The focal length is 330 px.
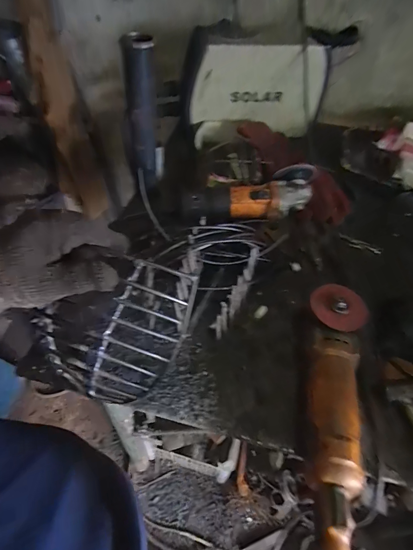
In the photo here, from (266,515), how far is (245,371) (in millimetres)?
887

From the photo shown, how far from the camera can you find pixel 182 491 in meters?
1.13

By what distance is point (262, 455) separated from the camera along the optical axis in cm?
113.7

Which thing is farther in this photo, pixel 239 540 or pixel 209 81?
pixel 239 540

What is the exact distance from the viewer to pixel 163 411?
0.43 meters

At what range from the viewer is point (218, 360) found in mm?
494

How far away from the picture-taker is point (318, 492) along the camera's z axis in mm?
351

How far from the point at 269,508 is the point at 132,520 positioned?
971mm

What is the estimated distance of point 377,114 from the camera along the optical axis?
932mm

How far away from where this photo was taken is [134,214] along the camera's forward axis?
649mm

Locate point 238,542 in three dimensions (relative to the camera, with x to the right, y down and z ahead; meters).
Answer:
(0.100, 0.844, 1.035)

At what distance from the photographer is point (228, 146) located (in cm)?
83.1

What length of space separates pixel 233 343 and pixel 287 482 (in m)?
0.76

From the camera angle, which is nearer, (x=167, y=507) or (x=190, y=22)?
(x=190, y=22)

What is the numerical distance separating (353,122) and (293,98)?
0.27 metres

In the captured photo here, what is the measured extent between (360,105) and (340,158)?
9.74 inches

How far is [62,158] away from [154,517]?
132.8 cm

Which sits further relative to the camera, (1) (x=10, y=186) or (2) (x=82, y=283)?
(1) (x=10, y=186)

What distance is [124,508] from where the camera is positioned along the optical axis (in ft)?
1.05

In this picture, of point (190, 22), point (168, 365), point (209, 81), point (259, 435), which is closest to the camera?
point (259, 435)

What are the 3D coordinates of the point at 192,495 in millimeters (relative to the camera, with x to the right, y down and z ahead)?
(-47, 752, 1118)

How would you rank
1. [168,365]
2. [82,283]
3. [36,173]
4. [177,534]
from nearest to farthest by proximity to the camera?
[82,283]
[168,365]
[177,534]
[36,173]

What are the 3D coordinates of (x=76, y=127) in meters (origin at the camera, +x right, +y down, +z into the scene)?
(-0.445, -0.509, 1.128)
